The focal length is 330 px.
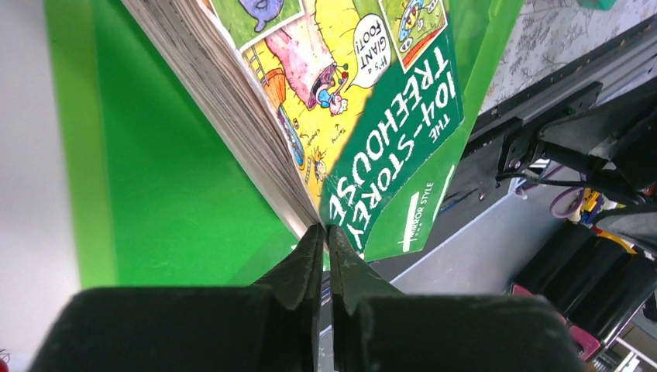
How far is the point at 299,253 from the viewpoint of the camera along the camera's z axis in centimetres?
10.5

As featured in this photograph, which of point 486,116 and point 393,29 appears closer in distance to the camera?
point 393,29

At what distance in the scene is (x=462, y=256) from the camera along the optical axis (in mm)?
483

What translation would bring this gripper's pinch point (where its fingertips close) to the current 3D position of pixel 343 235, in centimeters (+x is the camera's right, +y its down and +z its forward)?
(0.7, -0.2, -2.4)

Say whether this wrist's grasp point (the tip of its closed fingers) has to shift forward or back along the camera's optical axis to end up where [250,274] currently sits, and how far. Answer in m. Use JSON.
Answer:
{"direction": "forward", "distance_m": 0.063}

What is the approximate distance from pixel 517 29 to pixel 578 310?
1.991ft

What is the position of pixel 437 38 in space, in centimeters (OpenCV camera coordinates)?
(5.4, -7.6, 16.6)

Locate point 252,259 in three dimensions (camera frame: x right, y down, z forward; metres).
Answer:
(-0.048, 0.043, 0.207)

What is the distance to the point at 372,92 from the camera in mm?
148

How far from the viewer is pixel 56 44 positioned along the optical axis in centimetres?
12.1

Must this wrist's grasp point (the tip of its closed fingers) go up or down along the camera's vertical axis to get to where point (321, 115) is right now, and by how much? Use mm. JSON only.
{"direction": "up", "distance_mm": 49}

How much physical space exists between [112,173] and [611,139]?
349 millimetres

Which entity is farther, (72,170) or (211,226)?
(211,226)

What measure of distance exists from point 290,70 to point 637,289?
2.656ft

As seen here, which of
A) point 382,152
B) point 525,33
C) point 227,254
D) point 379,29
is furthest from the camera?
point 525,33

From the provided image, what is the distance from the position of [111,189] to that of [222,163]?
5.1cm

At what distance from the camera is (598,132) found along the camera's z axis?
10.34 inches

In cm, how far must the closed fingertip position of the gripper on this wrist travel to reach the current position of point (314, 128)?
4.6

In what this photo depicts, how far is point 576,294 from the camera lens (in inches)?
25.77

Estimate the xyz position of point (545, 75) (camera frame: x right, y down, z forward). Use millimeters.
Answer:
(235, -124, 360)

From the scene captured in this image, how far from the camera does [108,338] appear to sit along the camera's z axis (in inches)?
1.22

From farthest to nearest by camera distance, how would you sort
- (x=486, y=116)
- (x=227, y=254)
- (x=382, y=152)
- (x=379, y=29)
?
(x=486, y=116)
(x=227, y=254)
(x=382, y=152)
(x=379, y=29)

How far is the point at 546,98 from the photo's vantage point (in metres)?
0.39

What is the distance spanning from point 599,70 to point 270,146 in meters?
0.51

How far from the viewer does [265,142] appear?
0.423 feet

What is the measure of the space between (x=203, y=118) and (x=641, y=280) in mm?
826
